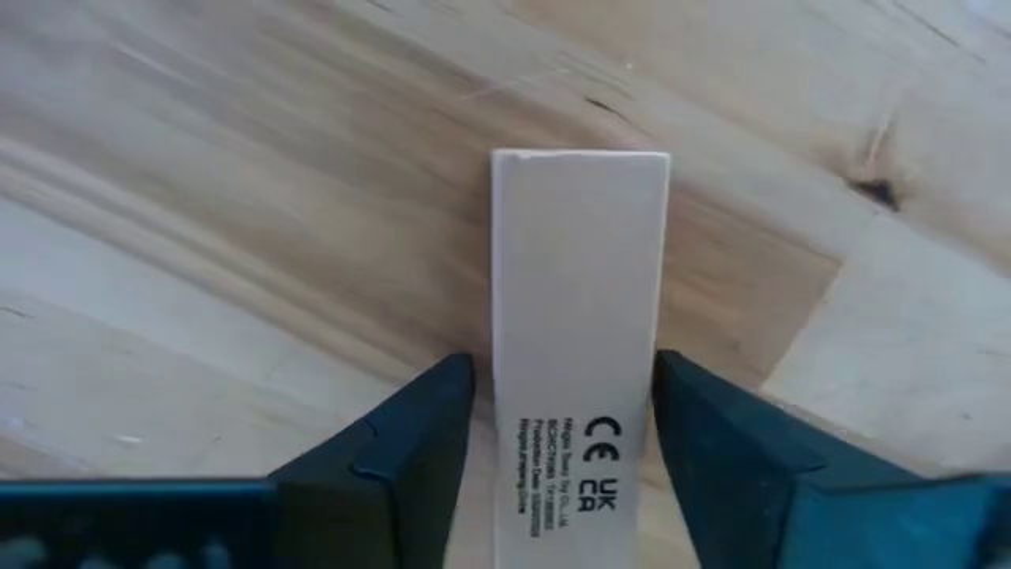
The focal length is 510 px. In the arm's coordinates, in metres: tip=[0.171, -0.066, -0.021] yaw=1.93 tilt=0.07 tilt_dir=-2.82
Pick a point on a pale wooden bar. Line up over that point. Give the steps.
Pale wooden bar: at (580, 271)
Spot straight below the gripper: (564, 373)
Gap right in the image ≈ 0.001 m
Gap up in the image ≈ 0.025 m
Image right, in the arm's axes = (cos(yaw), sin(yaw)) = (cos(1.93), sin(1.93)) = (-0.352, 0.936)
Image up, in the arm's axes = (-sin(yaw), cos(yaw)) = (-0.936, -0.352)
Move = gap right × image right + gap up × image up = 0.001 × (-0.352, 0.936) + 0.025 × (-0.936, -0.352) = (-0.024, -0.008) m
Goal = tip + move = (0.171, -0.066) + (-0.024, -0.008) = (0.147, -0.074) m
Length of the move = √((-0.024)² + (-0.008)²) = 0.025 m
Lined up before moving (within 0.02 m)? 0.025 ≥ 0.02, so no
